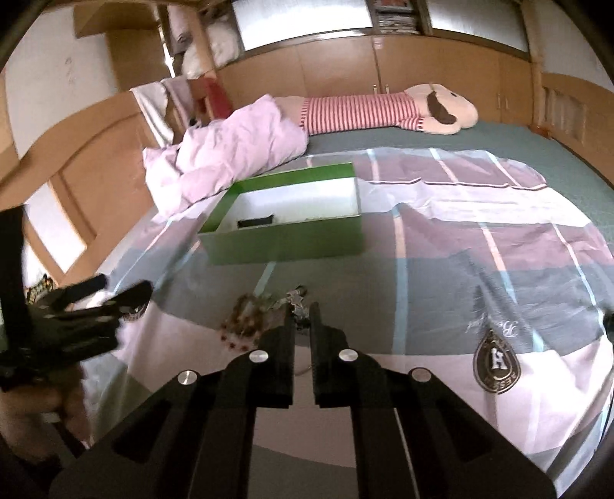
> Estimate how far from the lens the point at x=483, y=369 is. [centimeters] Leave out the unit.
17.7
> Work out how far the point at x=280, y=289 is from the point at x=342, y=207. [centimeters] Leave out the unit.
21.9
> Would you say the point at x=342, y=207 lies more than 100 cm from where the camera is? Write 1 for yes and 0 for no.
0
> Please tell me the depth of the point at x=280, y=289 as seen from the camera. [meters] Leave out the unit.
0.344
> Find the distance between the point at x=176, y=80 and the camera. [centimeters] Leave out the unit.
69.0
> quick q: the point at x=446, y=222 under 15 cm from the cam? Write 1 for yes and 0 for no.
0
